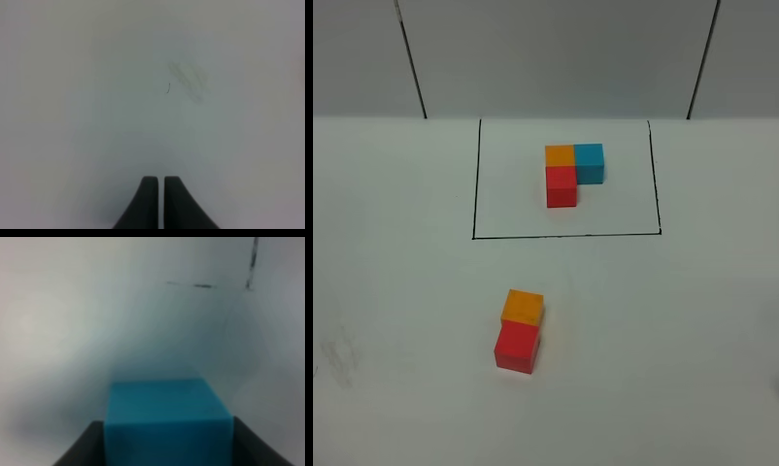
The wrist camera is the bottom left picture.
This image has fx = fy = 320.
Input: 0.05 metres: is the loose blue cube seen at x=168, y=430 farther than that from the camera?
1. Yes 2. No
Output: 1
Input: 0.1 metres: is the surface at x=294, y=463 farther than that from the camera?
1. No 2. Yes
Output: 1
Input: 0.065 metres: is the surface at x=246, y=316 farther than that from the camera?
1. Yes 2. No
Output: 1
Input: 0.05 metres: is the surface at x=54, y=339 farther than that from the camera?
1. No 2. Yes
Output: 2
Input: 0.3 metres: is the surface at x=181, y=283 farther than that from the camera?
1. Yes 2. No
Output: 2
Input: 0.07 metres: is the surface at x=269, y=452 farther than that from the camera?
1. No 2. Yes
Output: 2
